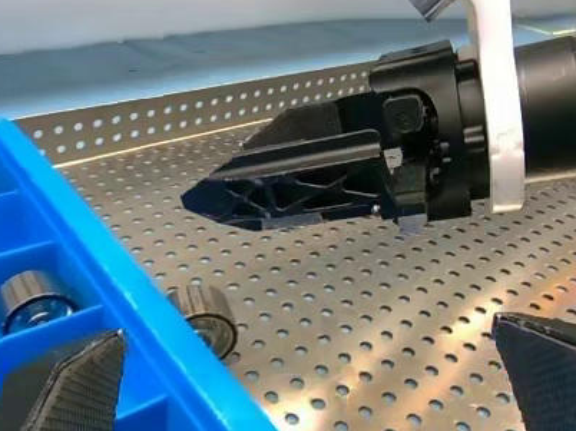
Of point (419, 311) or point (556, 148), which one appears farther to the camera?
point (419, 311)

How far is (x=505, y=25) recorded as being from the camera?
0.173m

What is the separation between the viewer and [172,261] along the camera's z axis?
35.8cm

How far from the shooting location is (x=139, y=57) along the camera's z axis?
587 millimetres

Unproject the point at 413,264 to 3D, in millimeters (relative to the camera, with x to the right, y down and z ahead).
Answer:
(85, 34, 394)

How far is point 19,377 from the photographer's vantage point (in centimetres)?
7.7

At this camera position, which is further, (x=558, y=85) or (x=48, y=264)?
(x=48, y=264)

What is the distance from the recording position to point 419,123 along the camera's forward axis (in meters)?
0.183

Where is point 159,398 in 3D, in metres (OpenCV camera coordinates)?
(-0.044, 0.063, 0.189)

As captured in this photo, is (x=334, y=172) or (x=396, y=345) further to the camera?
(x=396, y=345)

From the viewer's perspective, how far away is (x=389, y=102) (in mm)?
184

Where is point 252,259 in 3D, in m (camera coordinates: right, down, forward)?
(-0.024, 0.030, 0.372)

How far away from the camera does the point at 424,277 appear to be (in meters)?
0.382

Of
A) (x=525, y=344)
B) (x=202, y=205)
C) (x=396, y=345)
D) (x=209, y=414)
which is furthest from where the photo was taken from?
(x=396, y=345)

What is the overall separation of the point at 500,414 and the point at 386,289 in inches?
4.19

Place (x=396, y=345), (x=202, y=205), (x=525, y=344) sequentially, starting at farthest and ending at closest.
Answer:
(x=396, y=345), (x=202, y=205), (x=525, y=344)

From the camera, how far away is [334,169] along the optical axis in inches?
7.14

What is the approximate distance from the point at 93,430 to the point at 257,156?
0.404 ft

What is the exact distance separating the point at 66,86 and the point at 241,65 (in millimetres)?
187

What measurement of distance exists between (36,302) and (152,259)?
12.8 centimetres

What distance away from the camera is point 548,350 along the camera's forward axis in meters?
0.088

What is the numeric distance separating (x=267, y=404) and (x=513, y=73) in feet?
0.588

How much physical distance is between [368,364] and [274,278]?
0.086 meters
